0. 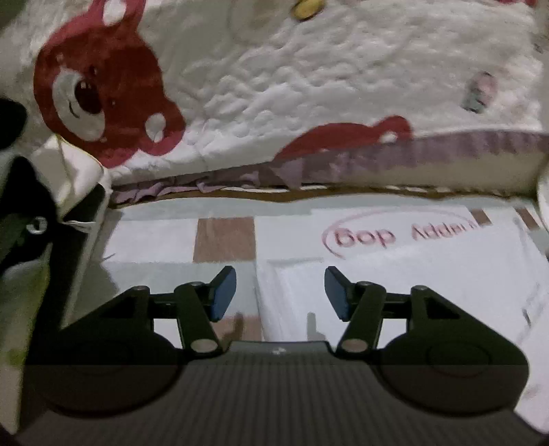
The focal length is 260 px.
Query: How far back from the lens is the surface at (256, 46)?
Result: Around 225 millimeters.
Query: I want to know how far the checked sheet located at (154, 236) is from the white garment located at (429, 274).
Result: Around 332 millimeters.
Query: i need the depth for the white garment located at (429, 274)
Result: Around 265 millimeters.
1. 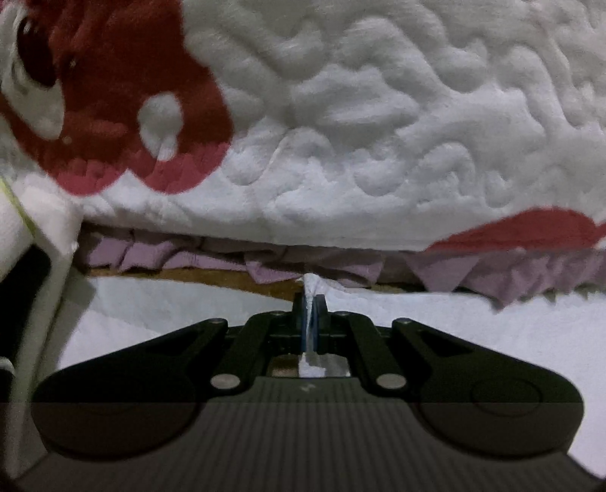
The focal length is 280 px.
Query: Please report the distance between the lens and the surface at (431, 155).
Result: Around 124 millimeters.
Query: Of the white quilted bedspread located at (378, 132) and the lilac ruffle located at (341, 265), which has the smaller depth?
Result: The white quilted bedspread.
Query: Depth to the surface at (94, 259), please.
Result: Around 166 millimeters.
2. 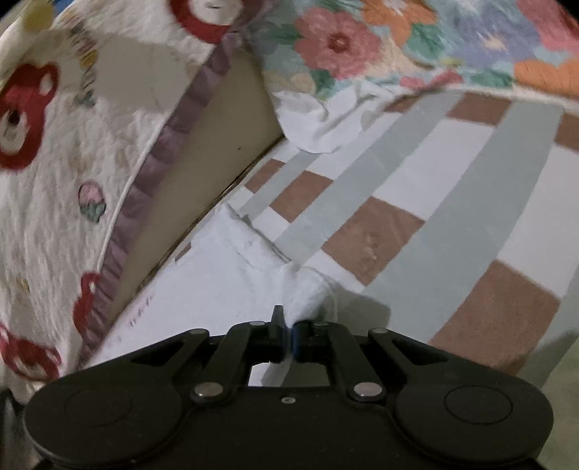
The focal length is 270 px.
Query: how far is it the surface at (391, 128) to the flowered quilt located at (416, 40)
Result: Around 205 millimeters.
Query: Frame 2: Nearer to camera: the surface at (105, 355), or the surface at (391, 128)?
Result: The surface at (391, 128).
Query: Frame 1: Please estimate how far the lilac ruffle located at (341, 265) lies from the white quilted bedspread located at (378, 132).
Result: Around 90 millimeters.
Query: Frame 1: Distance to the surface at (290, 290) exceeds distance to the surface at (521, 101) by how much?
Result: Around 79 millimeters.
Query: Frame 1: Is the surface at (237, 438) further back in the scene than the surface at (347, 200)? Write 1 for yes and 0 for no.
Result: 0
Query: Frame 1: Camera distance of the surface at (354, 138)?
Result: Around 128 millimeters.
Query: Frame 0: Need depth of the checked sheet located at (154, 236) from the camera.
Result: Around 280 millimeters.
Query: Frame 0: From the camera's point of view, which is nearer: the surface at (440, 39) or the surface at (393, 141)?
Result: The surface at (440, 39).
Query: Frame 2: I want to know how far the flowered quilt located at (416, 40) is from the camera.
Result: Around 291 millimeters.
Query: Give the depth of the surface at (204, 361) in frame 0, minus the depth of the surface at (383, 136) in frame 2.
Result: -227 millimeters.
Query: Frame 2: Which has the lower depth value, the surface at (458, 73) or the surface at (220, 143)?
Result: The surface at (458, 73).
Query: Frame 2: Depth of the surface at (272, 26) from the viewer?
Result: Around 344 millimeters.
